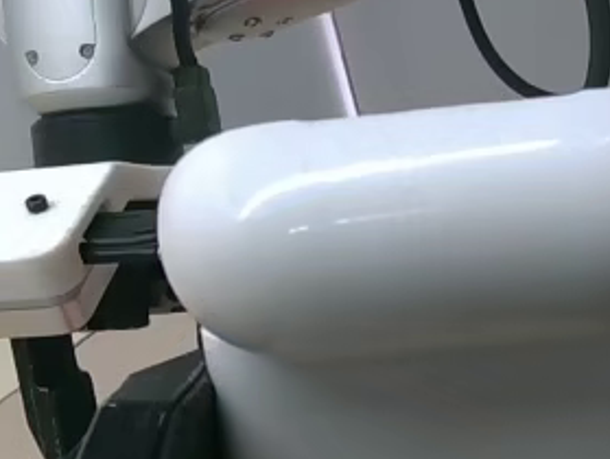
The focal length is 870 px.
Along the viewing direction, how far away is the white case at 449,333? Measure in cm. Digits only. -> 7.5
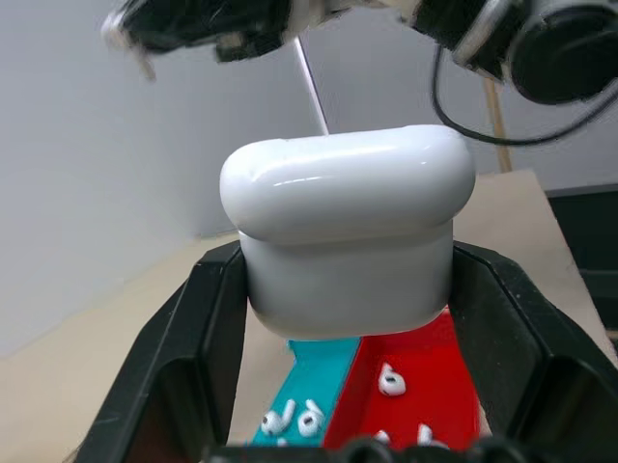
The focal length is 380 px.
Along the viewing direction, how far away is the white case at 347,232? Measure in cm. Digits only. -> 7.7
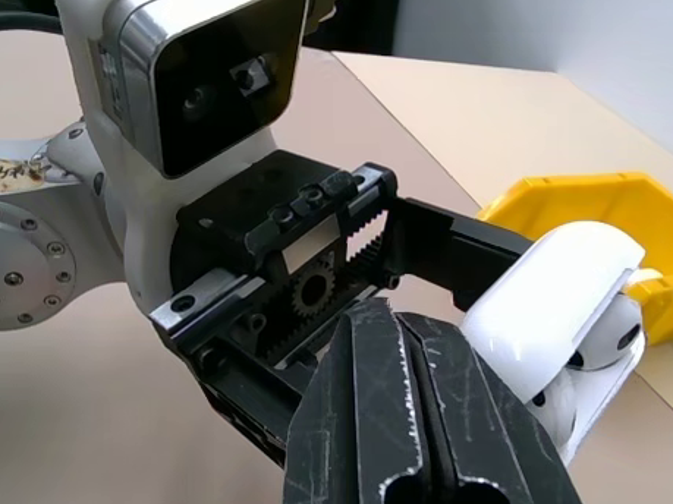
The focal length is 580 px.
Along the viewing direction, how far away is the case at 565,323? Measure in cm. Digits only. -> 9.4
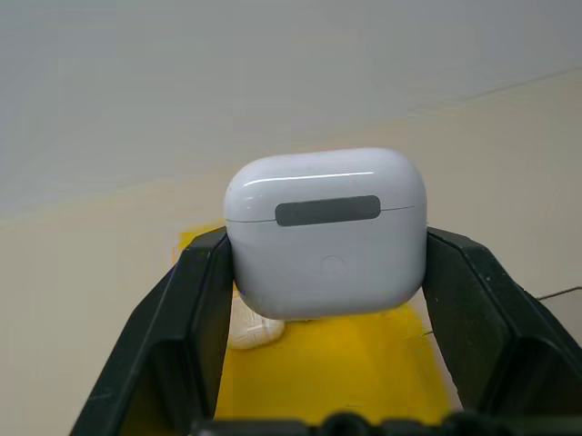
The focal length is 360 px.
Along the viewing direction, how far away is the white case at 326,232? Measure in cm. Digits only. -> 8.5
